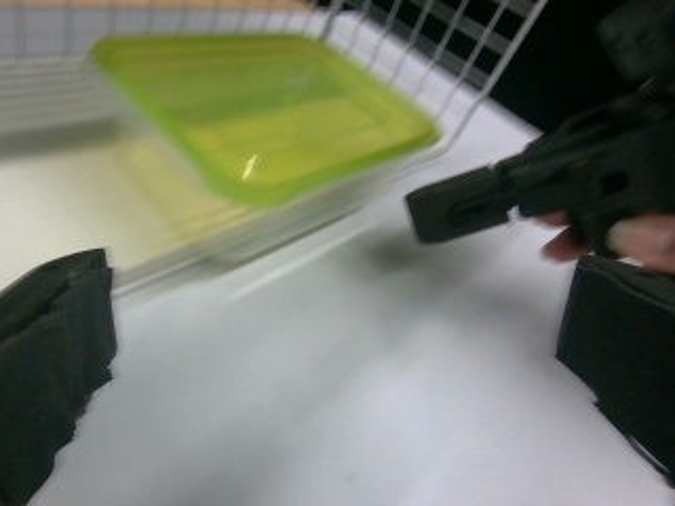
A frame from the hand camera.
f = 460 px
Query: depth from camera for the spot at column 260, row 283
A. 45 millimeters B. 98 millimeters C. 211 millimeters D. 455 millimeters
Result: C
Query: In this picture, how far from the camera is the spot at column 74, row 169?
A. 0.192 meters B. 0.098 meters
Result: A
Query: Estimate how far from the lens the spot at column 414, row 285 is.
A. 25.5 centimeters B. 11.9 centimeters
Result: A
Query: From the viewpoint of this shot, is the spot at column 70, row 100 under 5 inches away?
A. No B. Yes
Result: A
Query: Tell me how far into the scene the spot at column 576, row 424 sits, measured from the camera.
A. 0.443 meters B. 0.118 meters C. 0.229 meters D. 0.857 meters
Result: C
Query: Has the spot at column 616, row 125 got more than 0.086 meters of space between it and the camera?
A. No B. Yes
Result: B
